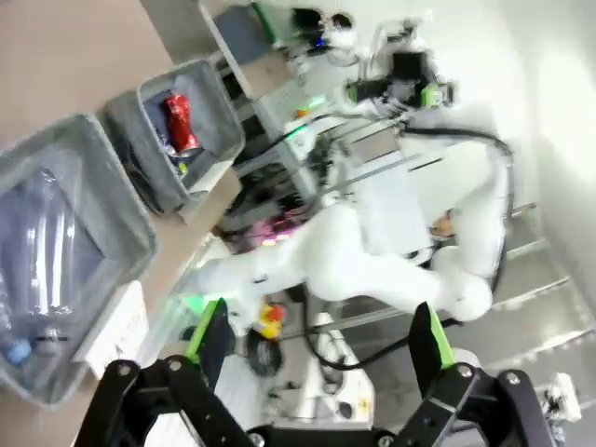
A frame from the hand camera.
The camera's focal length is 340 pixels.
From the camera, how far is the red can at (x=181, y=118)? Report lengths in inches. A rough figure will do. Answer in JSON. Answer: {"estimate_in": 25}
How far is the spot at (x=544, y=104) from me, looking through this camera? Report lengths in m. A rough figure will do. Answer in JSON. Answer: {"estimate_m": 2.39}
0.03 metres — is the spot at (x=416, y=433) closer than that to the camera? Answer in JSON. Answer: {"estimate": false}
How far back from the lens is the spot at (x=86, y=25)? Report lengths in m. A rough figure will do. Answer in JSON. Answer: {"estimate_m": 0.48}
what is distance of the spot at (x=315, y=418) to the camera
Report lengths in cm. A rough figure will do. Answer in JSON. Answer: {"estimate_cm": 87}
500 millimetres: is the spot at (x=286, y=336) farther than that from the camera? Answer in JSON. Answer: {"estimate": true}
